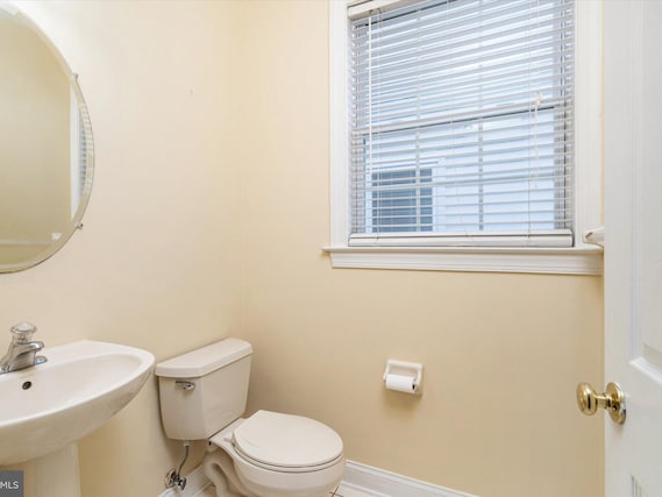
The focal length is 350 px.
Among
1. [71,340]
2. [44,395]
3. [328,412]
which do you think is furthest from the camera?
[328,412]

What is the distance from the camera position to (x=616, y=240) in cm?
62

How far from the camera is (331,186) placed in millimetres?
1717

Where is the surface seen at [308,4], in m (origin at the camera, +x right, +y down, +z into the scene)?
(-0.11, -1.22, 1.76)

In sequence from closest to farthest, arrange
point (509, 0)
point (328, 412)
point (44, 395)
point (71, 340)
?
point (44, 395) → point (71, 340) → point (509, 0) → point (328, 412)

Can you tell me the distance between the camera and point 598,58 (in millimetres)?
1281

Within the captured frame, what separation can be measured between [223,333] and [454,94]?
5.09ft

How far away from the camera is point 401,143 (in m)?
1.64

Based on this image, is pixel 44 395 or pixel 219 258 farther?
pixel 219 258

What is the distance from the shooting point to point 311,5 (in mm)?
1751

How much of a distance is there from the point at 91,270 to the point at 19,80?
602mm

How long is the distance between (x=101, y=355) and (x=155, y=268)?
445 mm

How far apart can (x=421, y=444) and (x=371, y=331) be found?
0.52m

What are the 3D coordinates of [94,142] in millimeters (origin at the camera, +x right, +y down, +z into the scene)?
(-820, -367, 1190)

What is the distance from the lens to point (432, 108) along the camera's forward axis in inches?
62.1

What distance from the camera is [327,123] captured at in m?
1.72

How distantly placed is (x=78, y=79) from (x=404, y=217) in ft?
4.43

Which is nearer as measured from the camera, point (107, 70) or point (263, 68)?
point (107, 70)

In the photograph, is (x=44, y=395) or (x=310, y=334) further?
(x=310, y=334)

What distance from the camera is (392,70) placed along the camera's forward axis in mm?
1650

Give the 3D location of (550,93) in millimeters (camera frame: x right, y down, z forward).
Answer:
(841, -594, 1399)

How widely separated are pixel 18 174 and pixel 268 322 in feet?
4.01

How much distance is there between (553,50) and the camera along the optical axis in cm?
140
